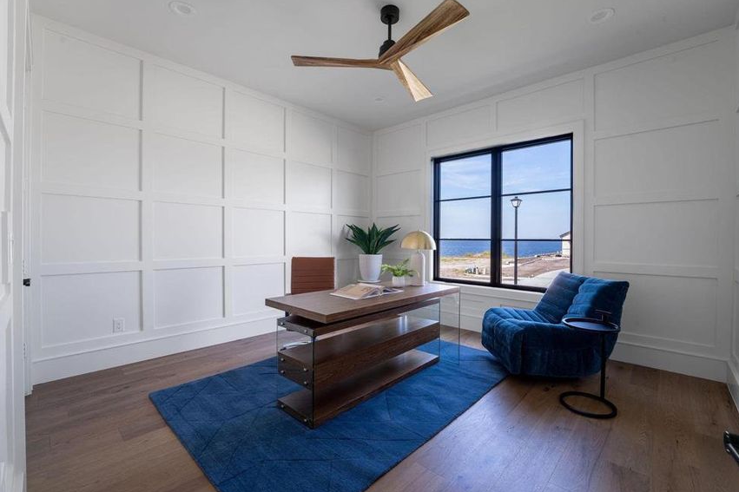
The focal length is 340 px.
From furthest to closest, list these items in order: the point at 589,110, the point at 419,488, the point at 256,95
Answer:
1. the point at 256,95
2. the point at 589,110
3. the point at 419,488

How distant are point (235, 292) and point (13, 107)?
3.06 metres

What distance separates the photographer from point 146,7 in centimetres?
262

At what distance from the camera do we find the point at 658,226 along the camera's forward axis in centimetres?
307

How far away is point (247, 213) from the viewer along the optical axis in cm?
407

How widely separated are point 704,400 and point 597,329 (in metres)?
1.15

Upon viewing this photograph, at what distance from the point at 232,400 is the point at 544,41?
12.8 ft

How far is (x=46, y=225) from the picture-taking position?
2827 mm

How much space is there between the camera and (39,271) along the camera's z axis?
9.17ft

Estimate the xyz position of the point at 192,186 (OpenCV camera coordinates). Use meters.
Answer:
(-1.86, -0.63, 3.62)

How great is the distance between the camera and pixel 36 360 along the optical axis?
2783 mm

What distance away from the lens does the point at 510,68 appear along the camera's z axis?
346 cm

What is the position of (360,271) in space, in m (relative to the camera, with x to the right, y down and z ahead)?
(-0.12, 0.37, 5.10)

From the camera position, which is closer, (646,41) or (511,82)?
(646,41)

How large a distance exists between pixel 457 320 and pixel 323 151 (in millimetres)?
2969

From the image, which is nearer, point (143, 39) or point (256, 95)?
point (143, 39)

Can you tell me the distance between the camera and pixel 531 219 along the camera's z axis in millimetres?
4002

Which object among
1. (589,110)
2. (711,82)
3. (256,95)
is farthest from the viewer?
(256,95)

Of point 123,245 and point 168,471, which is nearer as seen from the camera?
point 168,471

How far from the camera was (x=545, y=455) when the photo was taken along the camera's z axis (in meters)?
1.89

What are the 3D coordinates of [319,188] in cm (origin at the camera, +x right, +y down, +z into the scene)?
(-70, -81, 482)

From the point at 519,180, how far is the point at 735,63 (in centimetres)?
195

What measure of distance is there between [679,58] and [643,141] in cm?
73
